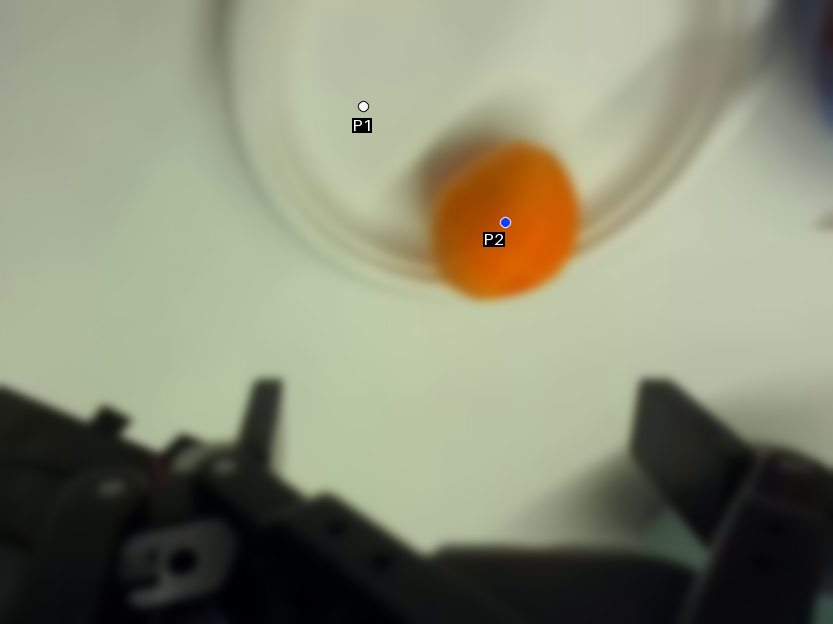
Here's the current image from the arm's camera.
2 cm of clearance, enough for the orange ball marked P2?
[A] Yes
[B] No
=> [B] No
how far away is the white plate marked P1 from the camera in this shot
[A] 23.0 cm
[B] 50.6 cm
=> [A] 23.0 cm
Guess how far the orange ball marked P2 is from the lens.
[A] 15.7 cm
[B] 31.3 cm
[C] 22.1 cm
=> [C] 22.1 cm
